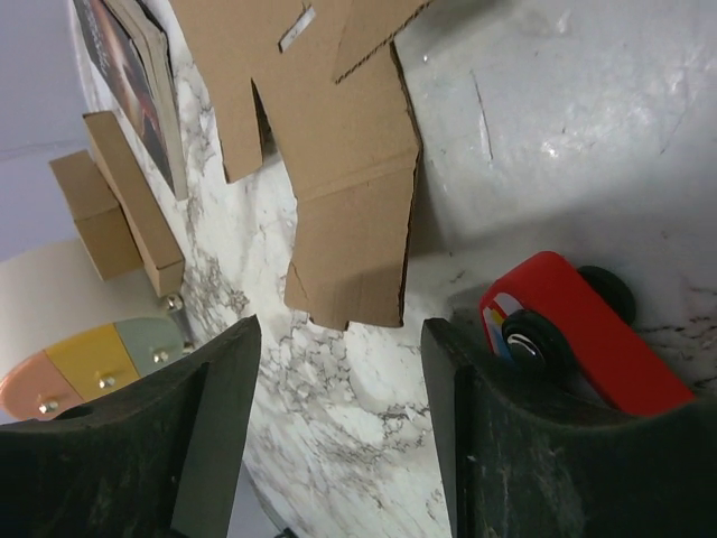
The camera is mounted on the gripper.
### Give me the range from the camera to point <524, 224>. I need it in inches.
4.3 inches.

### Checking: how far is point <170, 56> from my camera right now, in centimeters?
27.2 centimeters.

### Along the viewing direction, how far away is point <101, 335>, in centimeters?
56.9 centimeters.

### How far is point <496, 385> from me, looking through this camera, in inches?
3.4 inches.

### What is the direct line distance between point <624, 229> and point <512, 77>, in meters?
0.040 meters.

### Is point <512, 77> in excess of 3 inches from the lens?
Yes.

